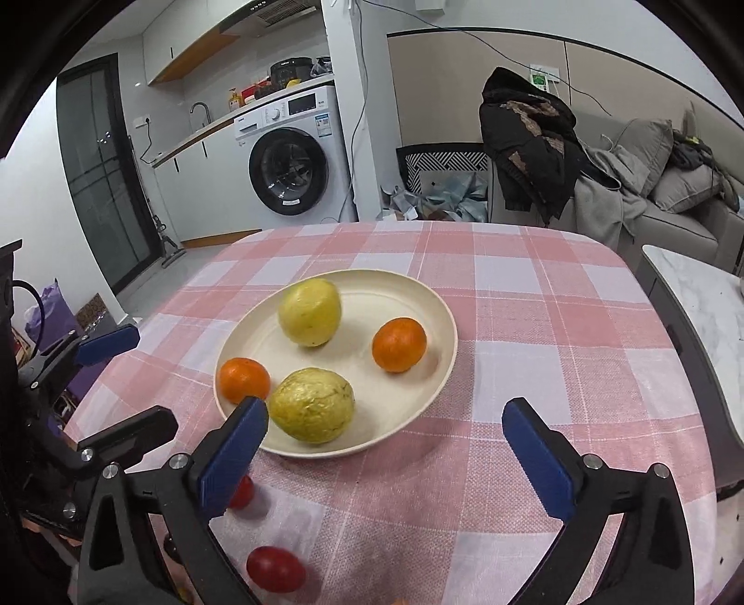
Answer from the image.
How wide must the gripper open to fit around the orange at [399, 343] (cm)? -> Around 4.3 cm.
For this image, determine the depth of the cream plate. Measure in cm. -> Around 29.2 cm.
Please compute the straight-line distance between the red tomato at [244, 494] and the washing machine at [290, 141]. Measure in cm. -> Around 155.9 cm.
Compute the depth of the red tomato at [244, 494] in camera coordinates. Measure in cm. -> Around 13.8 cm.
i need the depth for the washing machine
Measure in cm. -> Around 121.7 cm.
